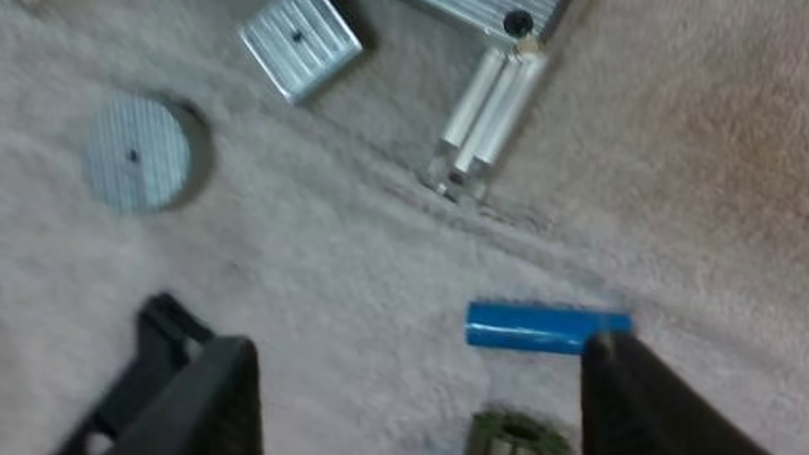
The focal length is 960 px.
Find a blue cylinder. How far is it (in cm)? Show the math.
Pixel: (500, 326)
Opposite edges: (547, 351), (550, 308)
Size in pixels = sqrt((550 - 547)**2 + (351 - 308)**2) = 43 px
Actual size ~ 1.7 cm
Distance from the camera = focal length * actual size / size in pixels = 960 * 1.7 / 43 = 38.0 cm
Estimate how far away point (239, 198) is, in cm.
42.8
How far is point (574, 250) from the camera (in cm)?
39.4
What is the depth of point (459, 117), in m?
0.384
